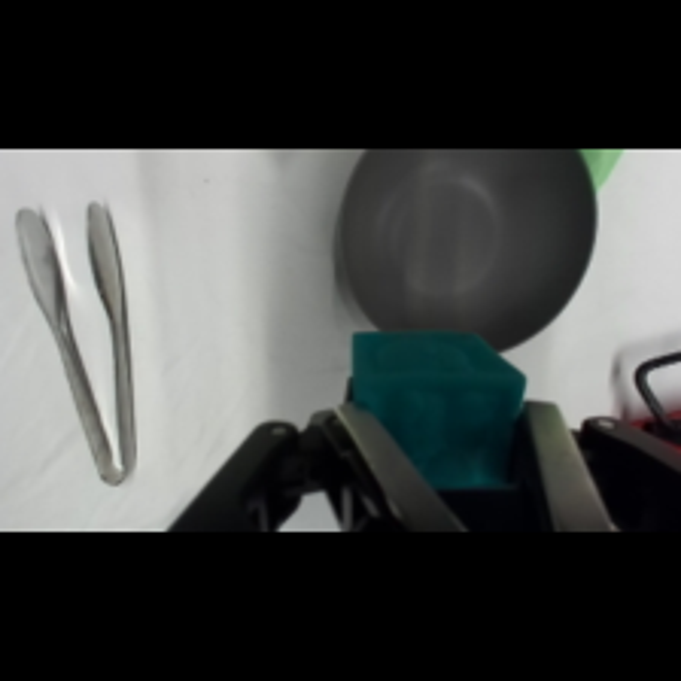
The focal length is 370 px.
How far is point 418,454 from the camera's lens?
0.12 m

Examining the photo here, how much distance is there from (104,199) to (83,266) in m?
0.06

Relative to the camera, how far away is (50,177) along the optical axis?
29.3cm

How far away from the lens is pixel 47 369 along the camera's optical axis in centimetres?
31.9

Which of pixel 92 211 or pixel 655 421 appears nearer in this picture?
pixel 92 211

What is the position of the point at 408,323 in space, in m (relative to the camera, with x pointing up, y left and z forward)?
(0.017, -0.054, 0.294)

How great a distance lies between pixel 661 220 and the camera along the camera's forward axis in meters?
0.31

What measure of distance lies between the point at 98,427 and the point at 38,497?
0.304ft

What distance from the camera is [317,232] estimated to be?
0.31 metres

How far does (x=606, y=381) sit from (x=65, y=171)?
1.627 feet

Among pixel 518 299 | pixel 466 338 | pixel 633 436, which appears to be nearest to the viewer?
pixel 633 436

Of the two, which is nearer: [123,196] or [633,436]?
[633,436]

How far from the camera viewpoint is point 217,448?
13.24 inches

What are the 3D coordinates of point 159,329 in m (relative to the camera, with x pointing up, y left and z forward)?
(0.013, 0.157, 0.317)

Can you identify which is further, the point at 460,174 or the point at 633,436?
the point at 460,174

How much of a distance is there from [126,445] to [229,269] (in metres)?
0.18

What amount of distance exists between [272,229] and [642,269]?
0.32 metres

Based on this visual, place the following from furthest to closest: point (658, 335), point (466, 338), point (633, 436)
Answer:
point (658, 335) > point (466, 338) > point (633, 436)

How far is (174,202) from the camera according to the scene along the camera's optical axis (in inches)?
11.78

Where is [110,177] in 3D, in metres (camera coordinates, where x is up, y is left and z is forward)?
(0.135, 0.185, 0.295)

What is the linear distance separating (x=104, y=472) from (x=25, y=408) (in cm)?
8.8

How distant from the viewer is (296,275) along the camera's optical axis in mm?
312

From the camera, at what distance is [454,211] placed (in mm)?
302
